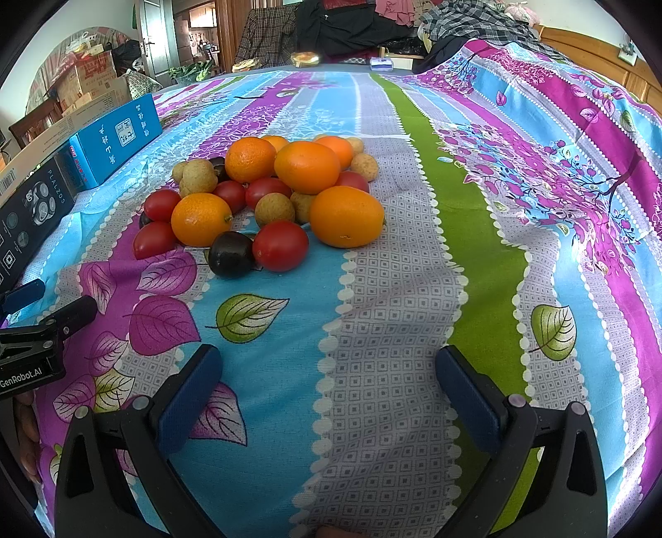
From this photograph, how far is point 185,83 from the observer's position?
714 mm

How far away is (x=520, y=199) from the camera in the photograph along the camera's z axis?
0.599 feet

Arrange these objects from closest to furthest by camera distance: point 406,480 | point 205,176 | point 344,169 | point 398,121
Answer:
point 406,480
point 205,176
point 344,169
point 398,121

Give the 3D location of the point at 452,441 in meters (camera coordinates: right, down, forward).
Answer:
(0.047, 0.064, 0.074)

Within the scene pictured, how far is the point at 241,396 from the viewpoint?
89 mm

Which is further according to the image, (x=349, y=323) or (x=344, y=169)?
(x=344, y=169)

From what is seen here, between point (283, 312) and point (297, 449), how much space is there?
0.201 ft

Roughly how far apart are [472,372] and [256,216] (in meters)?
0.137

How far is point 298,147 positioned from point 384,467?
0.160 metres

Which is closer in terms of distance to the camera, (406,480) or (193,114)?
(406,480)

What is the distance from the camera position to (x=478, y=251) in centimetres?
13.7

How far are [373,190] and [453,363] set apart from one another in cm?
14.2

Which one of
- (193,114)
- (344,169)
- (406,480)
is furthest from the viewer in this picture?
(193,114)

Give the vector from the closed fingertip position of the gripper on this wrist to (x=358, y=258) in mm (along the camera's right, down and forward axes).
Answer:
(14, -46, 7)

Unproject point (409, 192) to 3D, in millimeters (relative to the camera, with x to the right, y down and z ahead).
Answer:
(58, -60, 172)

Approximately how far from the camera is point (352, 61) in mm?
1078

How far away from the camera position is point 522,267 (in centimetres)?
11.1

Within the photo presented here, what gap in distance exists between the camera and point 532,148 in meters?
0.295

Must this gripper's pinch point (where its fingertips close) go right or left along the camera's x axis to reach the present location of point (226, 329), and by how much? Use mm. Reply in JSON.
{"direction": "left", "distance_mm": 50}

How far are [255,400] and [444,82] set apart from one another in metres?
0.910

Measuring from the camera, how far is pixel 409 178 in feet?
0.640

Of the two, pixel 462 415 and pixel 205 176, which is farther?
pixel 205 176

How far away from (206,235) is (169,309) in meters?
0.049

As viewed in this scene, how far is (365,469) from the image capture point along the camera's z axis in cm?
7.0

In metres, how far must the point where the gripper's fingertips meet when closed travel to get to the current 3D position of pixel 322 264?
0.043

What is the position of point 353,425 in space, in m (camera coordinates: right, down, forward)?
(0.009, 0.055, 0.082)

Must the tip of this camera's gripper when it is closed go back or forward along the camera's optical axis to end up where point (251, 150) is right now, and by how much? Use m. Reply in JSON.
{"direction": "forward", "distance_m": 0.023}
